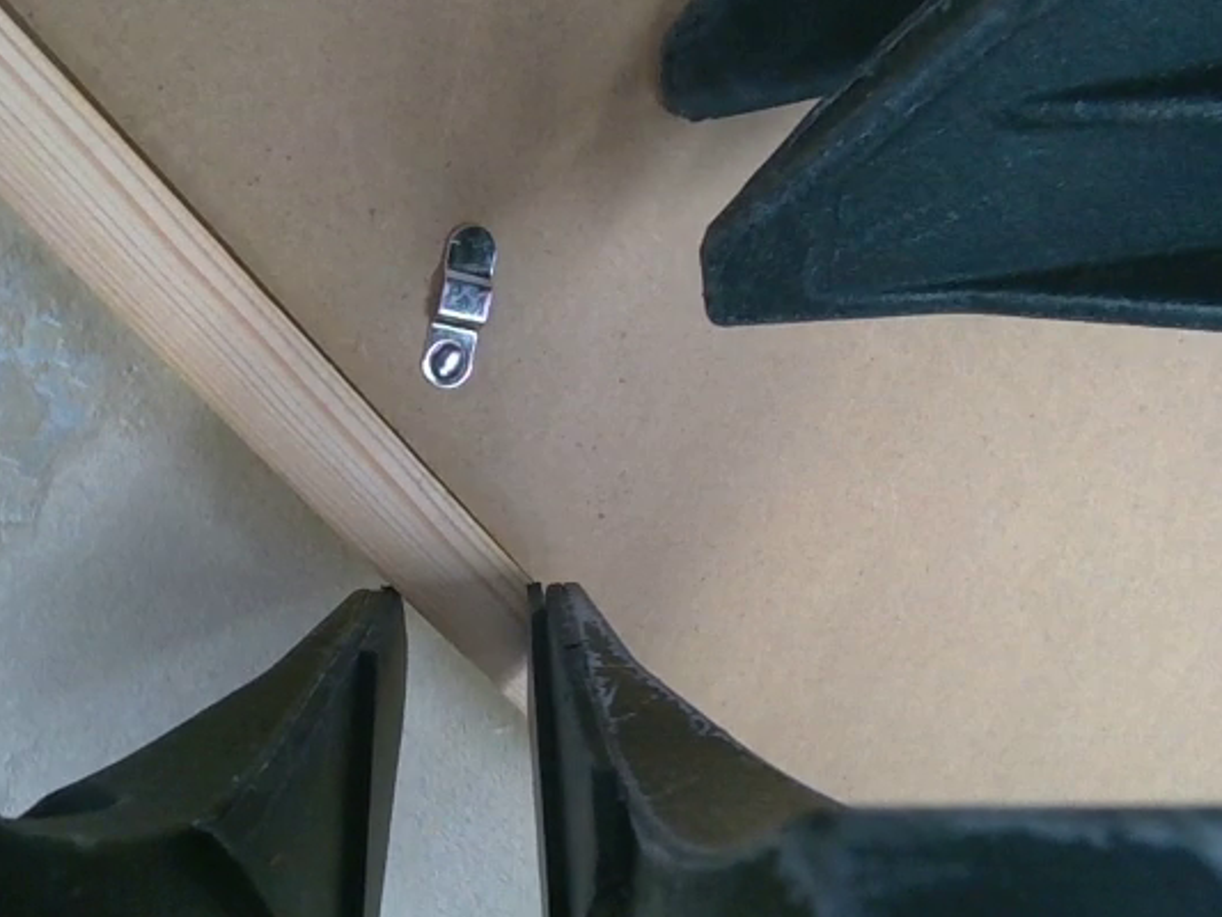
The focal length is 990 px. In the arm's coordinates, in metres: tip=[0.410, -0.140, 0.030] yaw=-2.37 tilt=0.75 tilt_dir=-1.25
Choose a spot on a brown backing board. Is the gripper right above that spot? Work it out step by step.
Brown backing board: at (1030, 562)
Spot straight below the gripper: (467, 604)
Error right in the picture ≈ 0.139 m
Error up in the picture ≈ -0.014 m (measured in the arm's xy plane; from this camera angle, the point appears above the landing spot)
Picture right, in the arm's axes = (cos(yaw), sin(yaw)) = (cos(-2.37), sin(-2.37)) = (-0.717, -0.697)
Picture up, in the arm's axes = (-sin(yaw), cos(yaw)) = (0.697, -0.717)
Move = error right * picture right + error up * picture up = 0.139 * (-0.717, -0.697) + (-0.014) * (0.697, -0.717) = (-0.109, -0.087) m
Target = tip + move = (0.410, -0.140) + (-0.109, -0.087) = (0.301, -0.227) m
Length of the move = sqrt((-0.109)^2 + (-0.087)^2) = 0.139 m
Lined up (within 0.02 m)? 0.139 >= 0.02, so no
